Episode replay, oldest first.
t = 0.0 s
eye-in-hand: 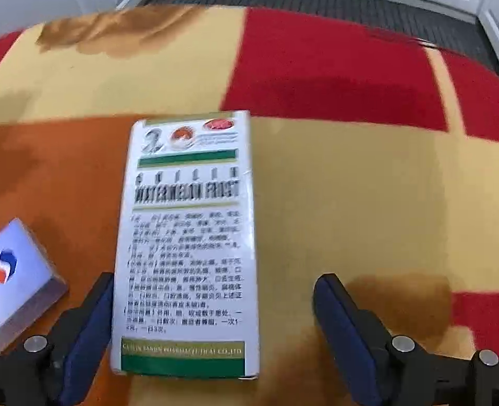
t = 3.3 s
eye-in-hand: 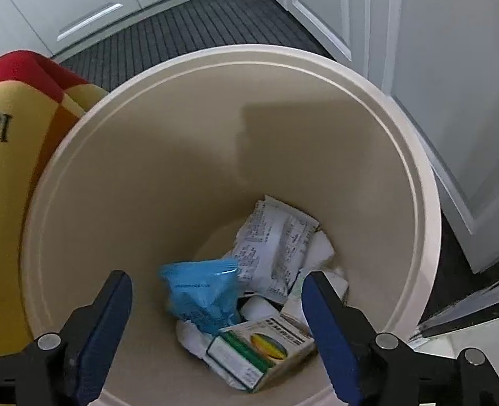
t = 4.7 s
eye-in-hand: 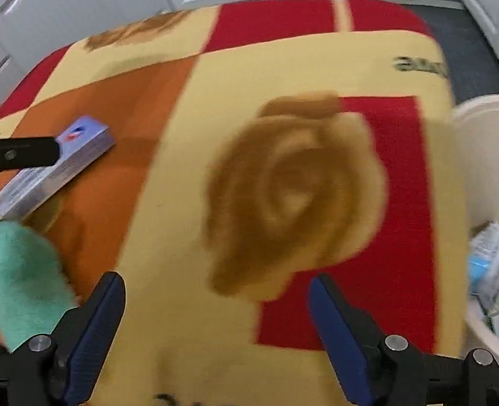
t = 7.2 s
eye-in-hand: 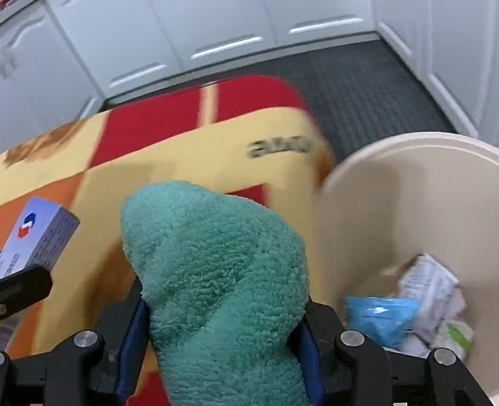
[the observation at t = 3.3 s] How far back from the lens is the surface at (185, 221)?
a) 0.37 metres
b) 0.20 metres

a

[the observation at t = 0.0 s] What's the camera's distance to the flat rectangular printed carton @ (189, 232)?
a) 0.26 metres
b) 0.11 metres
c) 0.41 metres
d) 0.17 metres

b

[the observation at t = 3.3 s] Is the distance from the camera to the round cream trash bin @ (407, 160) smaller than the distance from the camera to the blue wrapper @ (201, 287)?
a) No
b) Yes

b

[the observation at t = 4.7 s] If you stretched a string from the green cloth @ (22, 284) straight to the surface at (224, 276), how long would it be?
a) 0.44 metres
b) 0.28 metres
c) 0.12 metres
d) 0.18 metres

c

